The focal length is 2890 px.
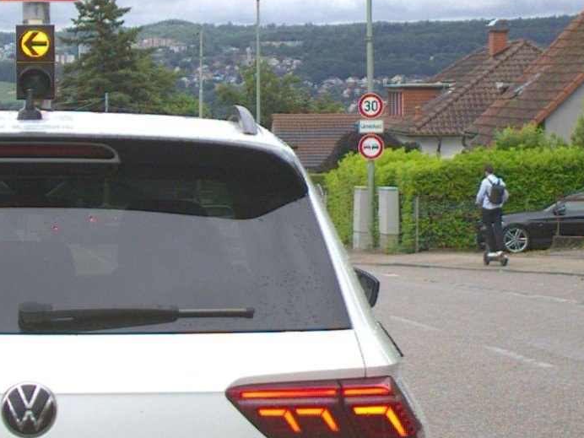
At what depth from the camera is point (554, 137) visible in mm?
69015

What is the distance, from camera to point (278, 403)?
220 inches

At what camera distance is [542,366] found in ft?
77.5

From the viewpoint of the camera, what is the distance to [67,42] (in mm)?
28341

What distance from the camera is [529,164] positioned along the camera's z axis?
65.1m

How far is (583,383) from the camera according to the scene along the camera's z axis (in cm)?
2155

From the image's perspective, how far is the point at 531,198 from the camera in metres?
57.3
